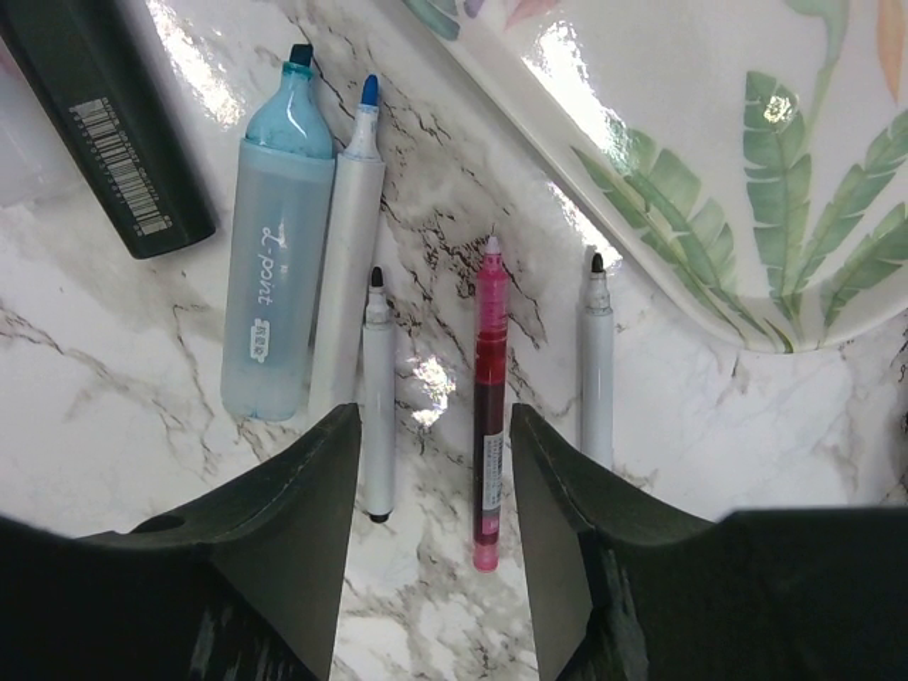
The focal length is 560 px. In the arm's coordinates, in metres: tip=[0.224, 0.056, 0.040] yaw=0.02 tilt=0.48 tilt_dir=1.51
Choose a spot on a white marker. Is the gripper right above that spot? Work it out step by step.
White marker: pixel (376, 329)
Where the gripper would land: (434, 371)
Offset right in the image ≈ -0.017 m
Offset up in the image ≈ 0.017 m
Image right, in the arm's axes = (cos(yaw), sin(yaw)) = (cos(0.02), sin(0.02)) = (1.000, 0.020)
Image up, in the arm's axes = (-sin(yaw), cos(yaw)) = (-0.020, 1.000)
Move = offset right × image right + offset up × image up = -0.017 × (1.000, 0.020) + 0.017 × (-0.020, 1.000) = (-0.017, 0.017) m
Goal = tip + move = (0.224, 0.056) + (-0.017, 0.017) = (0.207, 0.073) m
Distance to move = √((-0.017)² + 0.017²) = 0.024 m
Lined up (within 0.02 m)? 0.024 ≥ 0.02, so no
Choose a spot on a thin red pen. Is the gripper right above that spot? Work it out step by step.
Thin red pen: pixel (493, 277)
Where the gripper would land: (434, 371)
Offset right in the image ≈ 0.017 m
Offset up in the image ≈ 0.033 m
Image right, in the arm's axes = (cos(yaw), sin(yaw)) = (cos(0.02), sin(0.02)) = (1.000, 0.020)
Image up, in the arm's axes = (-sin(yaw), cos(yaw)) = (-0.020, 1.000)
Move = offset right × image right + offset up × image up = 0.017 × (1.000, 0.020) + 0.033 × (-0.020, 1.000) = (0.016, 0.033) m
Goal = tip + move = (0.224, 0.056) + (0.016, 0.033) = (0.240, 0.089) m
Distance to move = √(0.016² + 0.033²) = 0.037 m
Lined up (within 0.02 m)? 0.037 ≥ 0.02, so no
